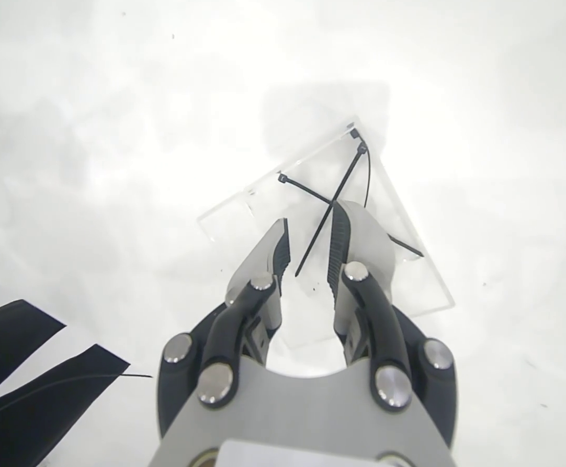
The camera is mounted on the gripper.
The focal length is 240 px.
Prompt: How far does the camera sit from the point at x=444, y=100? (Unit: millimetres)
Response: Roughly 100 millimetres.

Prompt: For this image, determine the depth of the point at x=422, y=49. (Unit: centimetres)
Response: 9.6 centimetres.

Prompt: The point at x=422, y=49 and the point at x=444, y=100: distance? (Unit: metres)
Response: That's roughly 0.025 metres.

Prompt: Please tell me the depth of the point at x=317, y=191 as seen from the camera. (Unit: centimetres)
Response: Around 13.9 centimetres.

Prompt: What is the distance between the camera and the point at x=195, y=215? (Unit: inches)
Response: Maybe 7.0 inches.

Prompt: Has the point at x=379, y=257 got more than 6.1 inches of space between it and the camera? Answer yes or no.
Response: No.

